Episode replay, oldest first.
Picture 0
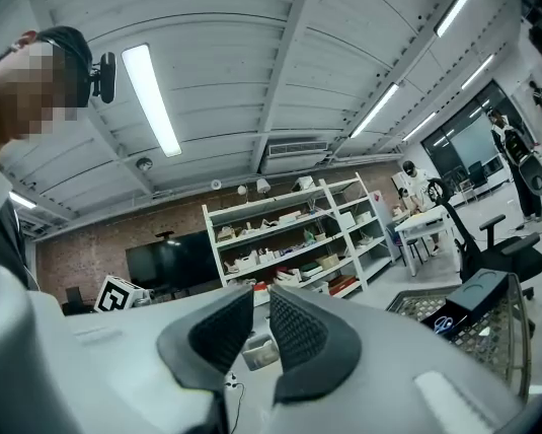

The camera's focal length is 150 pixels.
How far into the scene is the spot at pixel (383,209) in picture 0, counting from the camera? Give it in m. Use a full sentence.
The camera is separated from the spot at pixel (383,209) in picture 0 by 2.74 m.
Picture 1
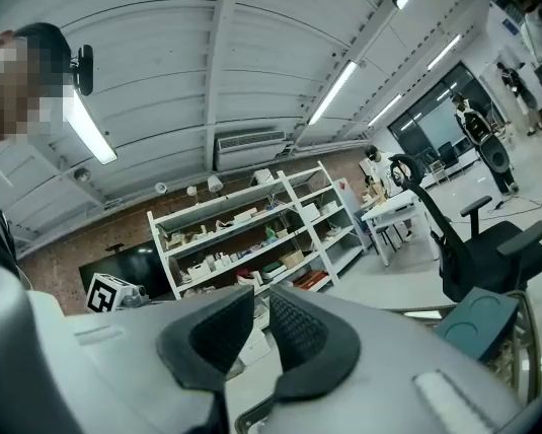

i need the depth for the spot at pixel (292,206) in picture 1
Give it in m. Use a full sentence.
Seen from the camera, the spot at pixel (292,206) in picture 1 lies at a depth of 2.37 m.
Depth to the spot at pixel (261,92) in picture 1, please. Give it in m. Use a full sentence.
The depth at the spot at pixel (261,92) in picture 1 is 1.72 m.
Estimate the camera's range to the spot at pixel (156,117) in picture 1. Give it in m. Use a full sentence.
In camera coordinates, the spot at pixel (156,117) in picture 1 has a depth of 1.29 m.
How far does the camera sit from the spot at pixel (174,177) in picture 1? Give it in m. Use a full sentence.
The spot at pixel (174,177) in picture 1 lies at roughly 2.49 m from the camera.
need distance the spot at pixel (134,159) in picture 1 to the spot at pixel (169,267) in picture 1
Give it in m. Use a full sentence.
The actual distance between the spot at pixel (134,159) in picture 1 and the spot at pixel (169,267) in picture 1 is close to 1.57 m.
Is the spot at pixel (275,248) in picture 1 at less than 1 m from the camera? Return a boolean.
false
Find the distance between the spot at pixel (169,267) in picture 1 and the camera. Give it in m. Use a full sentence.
Measured from the camera, the spot at pixel (169,267) in picture 1 is 1.52 m away.
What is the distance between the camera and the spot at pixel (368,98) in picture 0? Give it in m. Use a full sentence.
Along the camera's viewing axis, the spot at pixel (368,98) in picture 0 is 2.00 m out.
